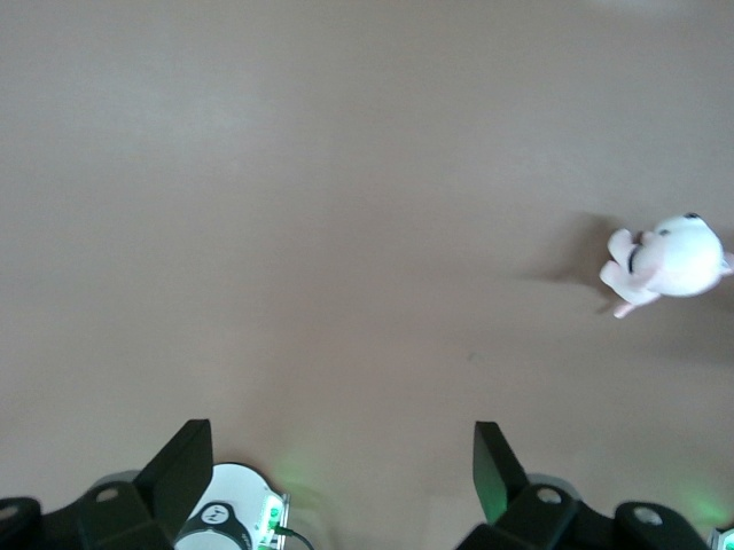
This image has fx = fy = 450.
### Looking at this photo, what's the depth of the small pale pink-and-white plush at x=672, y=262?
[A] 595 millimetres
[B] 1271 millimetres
A

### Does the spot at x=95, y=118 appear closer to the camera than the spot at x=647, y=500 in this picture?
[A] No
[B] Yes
B

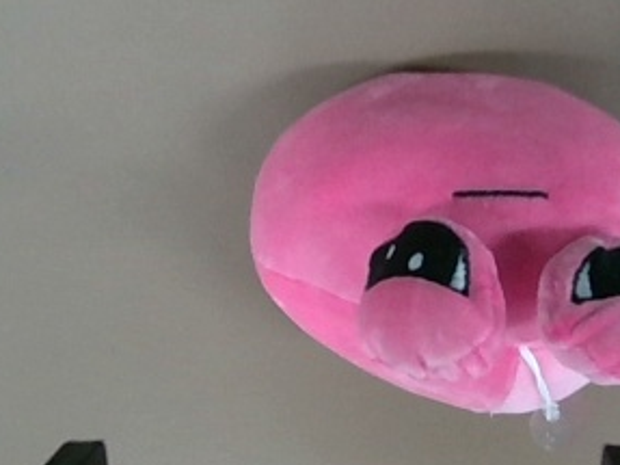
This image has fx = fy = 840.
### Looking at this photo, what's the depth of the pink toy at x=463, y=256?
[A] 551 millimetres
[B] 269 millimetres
B

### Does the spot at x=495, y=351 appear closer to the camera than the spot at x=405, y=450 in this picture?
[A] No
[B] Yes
B

